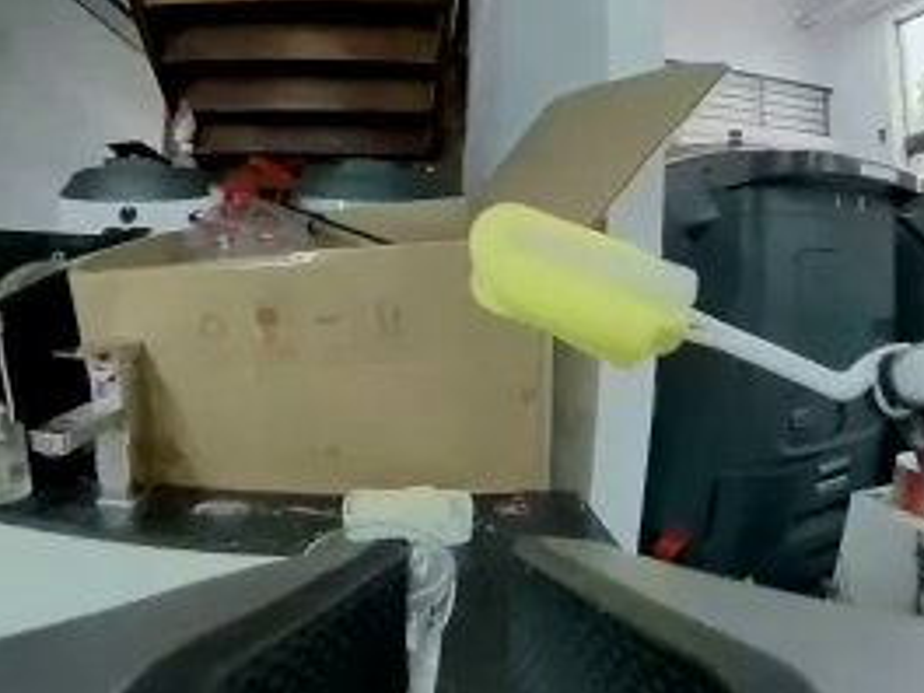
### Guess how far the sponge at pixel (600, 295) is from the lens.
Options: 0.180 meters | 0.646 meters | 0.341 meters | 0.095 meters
0.180 meters

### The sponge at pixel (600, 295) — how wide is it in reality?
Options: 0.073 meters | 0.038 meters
0.038 meters

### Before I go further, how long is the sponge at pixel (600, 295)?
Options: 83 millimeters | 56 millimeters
83 millimeters

